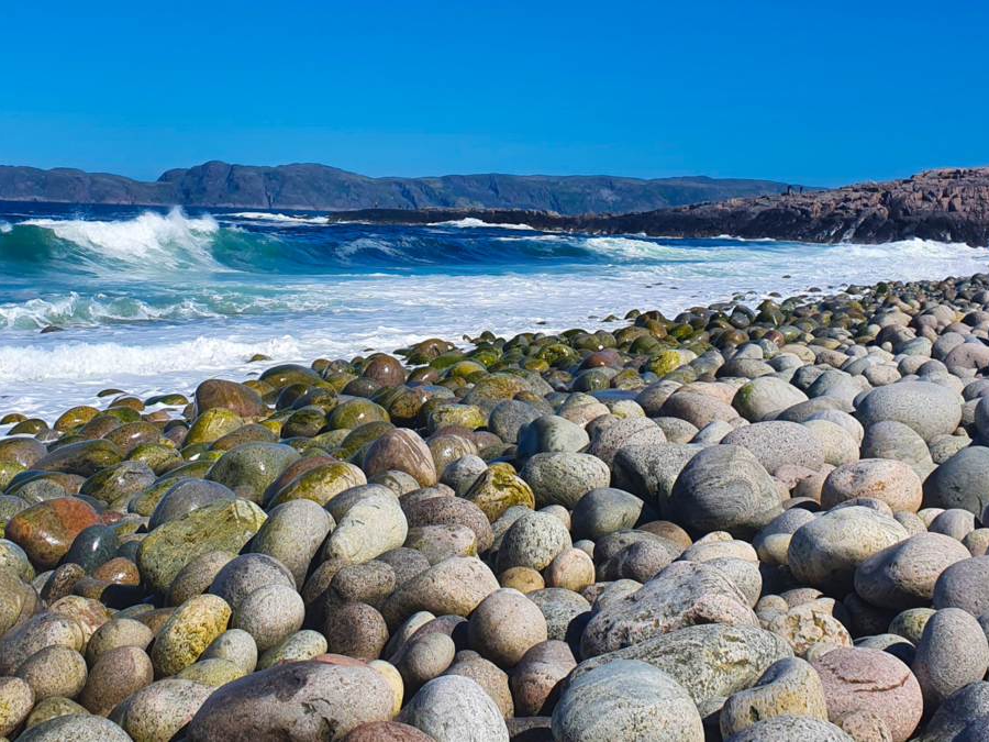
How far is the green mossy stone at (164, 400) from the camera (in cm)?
710.9
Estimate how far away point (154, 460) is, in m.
4.977
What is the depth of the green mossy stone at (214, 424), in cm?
558.2
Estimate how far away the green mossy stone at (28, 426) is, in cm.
619.1
